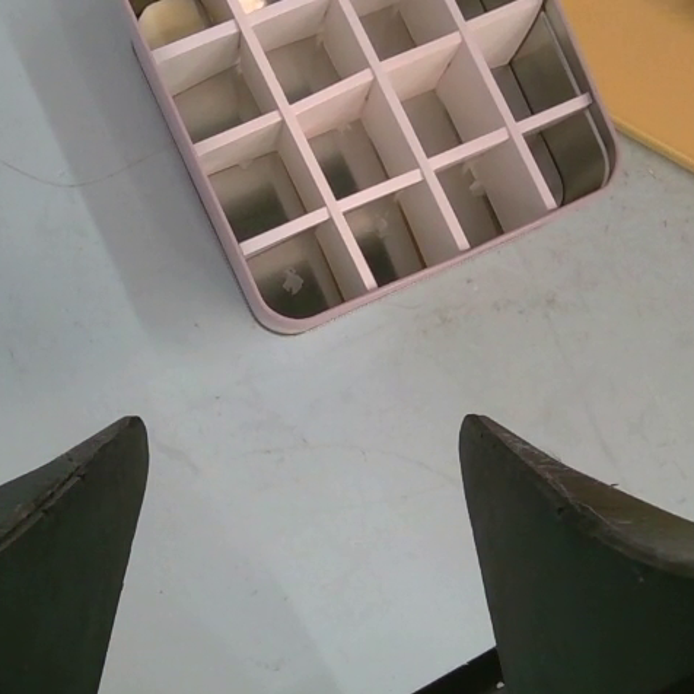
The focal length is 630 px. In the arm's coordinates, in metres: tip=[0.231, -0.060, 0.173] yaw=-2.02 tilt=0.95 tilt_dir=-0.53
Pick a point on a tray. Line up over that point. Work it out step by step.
Tray: at (391, 127)
Spot straight below the gripper: (270, 408)
Gap right in the image ≈ 0.053 m
Gap up in the image ≈ 0.128 m
Image right, in the arm's axes = (cos(yaw), sin(yaw)) = (cos(-2.02), sin(-2.02)) = (-0.434, -0.901)
Image up, in the arm's axes = (-sin(yaw), cos(yaw)) = (0.901, -0.434)
Move = gap right × image right + gap up × image up = 0.053 × (-0.434, -0.901) + 0.128 × (0.901, -0.434) = (0.092, -0.103) m
Target = tip + move = (0.231, -0.060) + (0.092, -0.103) = (0.323, -0.163) m
Distance to move = √(0.092² + (-0.103)²) = 0.138 m
Lined up to begin with (within 0.02 m)? 0.138 ≥ 0.02, so no
